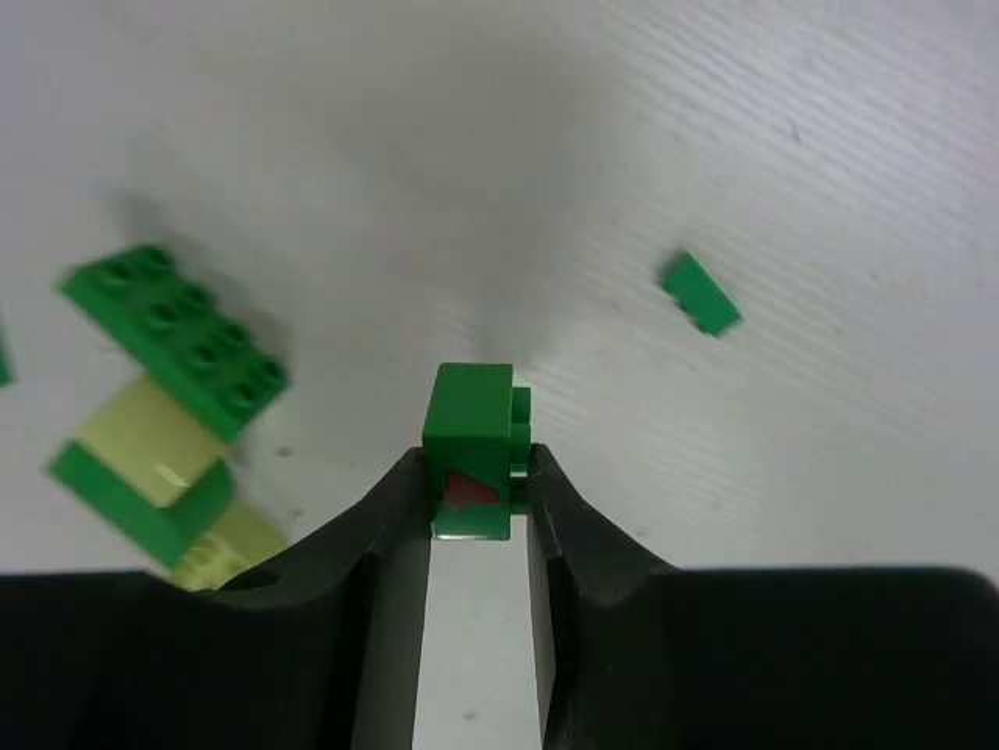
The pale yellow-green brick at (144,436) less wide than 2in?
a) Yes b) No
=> a) Yes
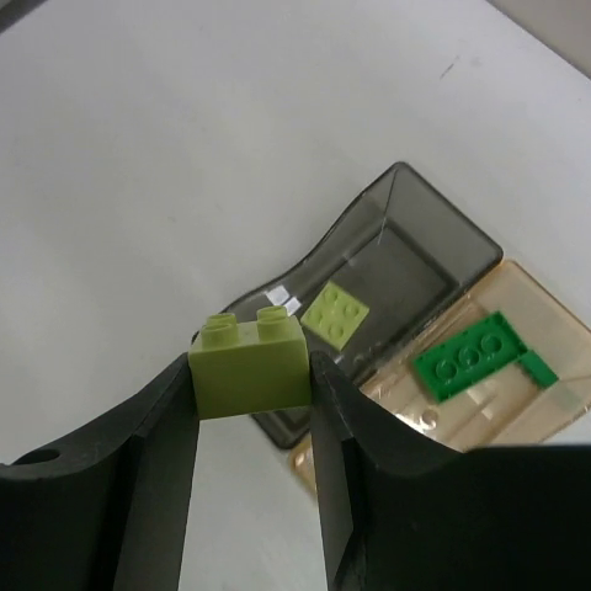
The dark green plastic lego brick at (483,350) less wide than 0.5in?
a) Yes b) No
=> b) No
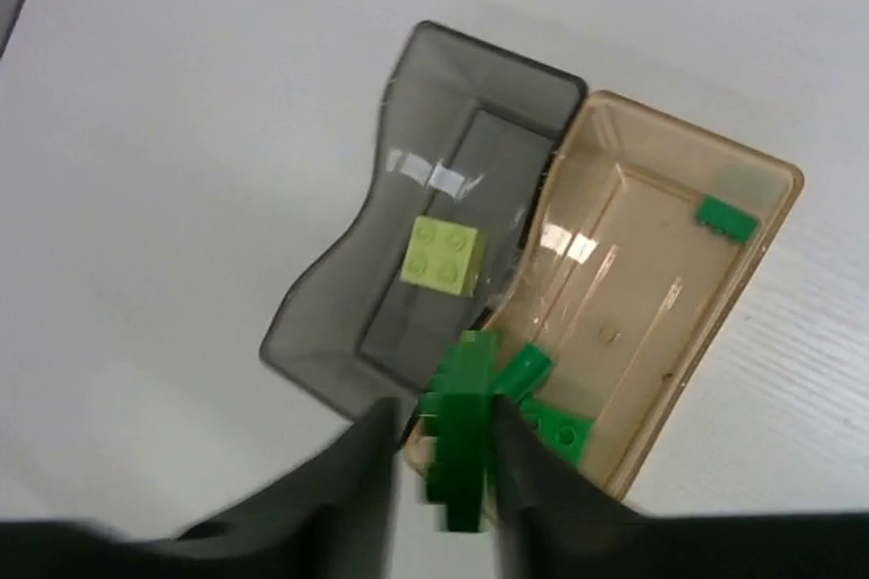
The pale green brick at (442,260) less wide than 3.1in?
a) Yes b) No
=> a) Yes
